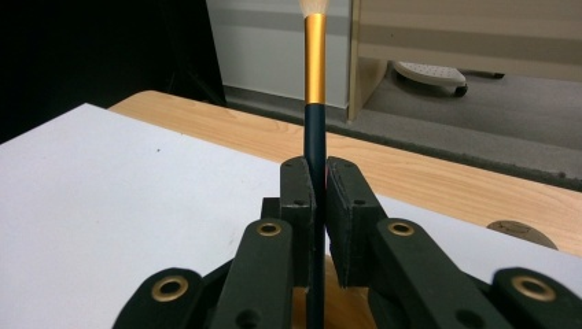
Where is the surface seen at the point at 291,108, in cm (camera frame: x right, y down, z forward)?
(1.1, -29.7, 157.2)

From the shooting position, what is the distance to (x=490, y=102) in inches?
59.21

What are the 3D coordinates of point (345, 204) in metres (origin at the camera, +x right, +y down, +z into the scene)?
(0.015, 0.011, 0.081)

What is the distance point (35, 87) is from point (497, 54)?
156.5 centimetres

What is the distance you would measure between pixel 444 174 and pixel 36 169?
0.432 m

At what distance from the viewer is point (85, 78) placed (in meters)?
1.087

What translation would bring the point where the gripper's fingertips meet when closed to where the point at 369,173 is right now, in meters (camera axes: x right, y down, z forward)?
(0.073, 0.000, 0.193)

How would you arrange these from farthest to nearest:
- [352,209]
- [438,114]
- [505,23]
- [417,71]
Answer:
1. [417,71]
2. [438,114]
3. [505,23]
4. [352,209]

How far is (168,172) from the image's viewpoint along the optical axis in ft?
0.983

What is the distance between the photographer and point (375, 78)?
1604 millimetres

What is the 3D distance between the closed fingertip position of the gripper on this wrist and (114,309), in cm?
17.2

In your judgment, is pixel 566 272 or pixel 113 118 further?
pixel 113 118

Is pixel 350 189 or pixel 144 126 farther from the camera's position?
pixel 144 126

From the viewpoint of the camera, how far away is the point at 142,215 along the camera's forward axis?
257mm

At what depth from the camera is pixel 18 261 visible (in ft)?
0.757

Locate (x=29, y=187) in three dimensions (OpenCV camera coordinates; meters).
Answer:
(-0.264, 0.022, 0.300)

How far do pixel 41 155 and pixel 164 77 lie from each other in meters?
1.145

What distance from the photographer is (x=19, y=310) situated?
20.0 cm

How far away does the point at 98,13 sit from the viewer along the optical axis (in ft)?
3.484

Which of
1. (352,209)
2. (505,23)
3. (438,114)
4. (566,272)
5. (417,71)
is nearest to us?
(352,209)

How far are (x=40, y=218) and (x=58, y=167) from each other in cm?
7.8

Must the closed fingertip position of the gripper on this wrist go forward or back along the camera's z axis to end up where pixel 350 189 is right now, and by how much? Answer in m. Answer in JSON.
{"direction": "back", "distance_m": 0.028}

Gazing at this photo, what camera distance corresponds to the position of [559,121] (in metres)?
1.341

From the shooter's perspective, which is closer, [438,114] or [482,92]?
[438,114]

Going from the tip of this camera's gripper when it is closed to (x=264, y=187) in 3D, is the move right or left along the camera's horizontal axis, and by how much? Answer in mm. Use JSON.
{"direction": "left", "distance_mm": 32}

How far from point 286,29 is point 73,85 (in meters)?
0.865

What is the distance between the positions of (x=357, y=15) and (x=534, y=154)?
90.2cm
